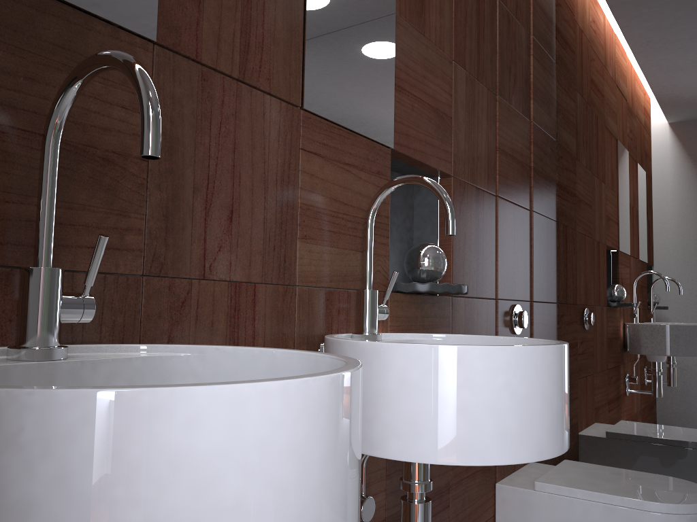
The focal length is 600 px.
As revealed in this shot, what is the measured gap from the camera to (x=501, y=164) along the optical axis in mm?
1885

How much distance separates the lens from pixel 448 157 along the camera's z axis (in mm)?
1586

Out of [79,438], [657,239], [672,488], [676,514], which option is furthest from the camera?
[657,239]

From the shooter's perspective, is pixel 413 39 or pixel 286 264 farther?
pixel 413 39

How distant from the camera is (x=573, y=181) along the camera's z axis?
2.33m

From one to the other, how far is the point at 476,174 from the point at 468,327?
0.44 metres

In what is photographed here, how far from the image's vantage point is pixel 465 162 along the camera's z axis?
65.7 inches

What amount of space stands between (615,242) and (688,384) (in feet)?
1.79

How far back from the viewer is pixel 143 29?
0.80 m

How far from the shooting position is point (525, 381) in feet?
2.84

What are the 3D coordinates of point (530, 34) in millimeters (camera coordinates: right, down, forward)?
(653, -814, 2164)

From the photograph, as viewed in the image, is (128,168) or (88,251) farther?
(128,168)

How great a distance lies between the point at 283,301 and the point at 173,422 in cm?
67

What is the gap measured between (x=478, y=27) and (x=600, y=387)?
1.35 meters

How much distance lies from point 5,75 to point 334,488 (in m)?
0.56

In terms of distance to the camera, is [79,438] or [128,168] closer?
[79,438]

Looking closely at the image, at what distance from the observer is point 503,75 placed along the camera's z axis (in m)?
1.92

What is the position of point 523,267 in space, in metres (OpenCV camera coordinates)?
(0.59, 0.02, 2.03)

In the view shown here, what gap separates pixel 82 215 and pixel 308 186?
45 cm

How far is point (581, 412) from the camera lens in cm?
225

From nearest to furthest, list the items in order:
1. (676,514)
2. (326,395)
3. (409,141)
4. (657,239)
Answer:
1. (326,395)
2. (409,141)
3. (676,514)
4. (657,239)

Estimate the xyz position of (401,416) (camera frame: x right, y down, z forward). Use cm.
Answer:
(8, 22, 86)

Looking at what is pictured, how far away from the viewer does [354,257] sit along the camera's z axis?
1206 millimetres
